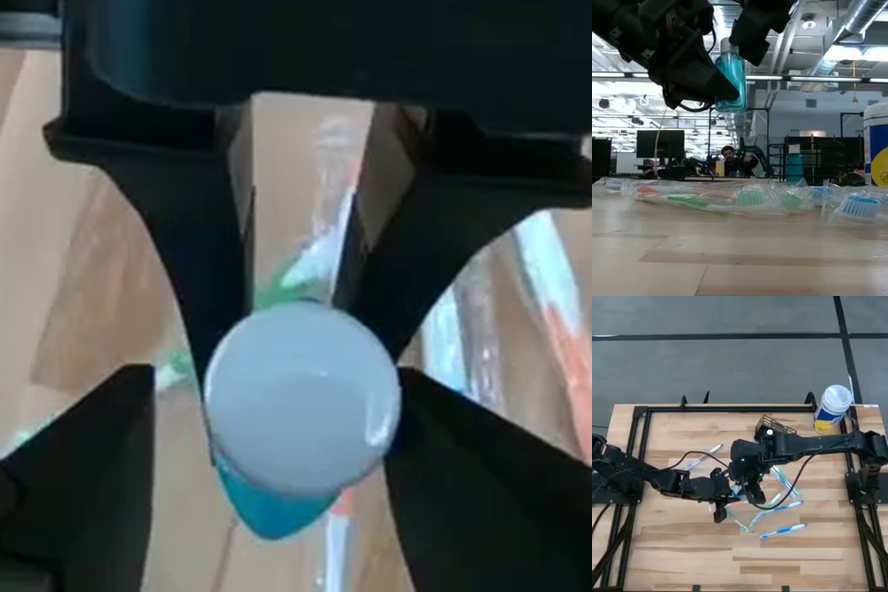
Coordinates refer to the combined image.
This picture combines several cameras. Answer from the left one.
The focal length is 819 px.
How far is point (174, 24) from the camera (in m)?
0.06
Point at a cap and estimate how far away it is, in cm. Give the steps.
Location: (304, 402)
Edge pixels: (204, 398), (400, 398)
Apparent size = 400 - 204 = 196 px
Real size ≈ 2.2 cm
Distance = focal length * real size / apparent size = 819 * 2.2 / 196 = 9.2 cm
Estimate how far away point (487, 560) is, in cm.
7.4
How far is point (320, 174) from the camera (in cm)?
29.8
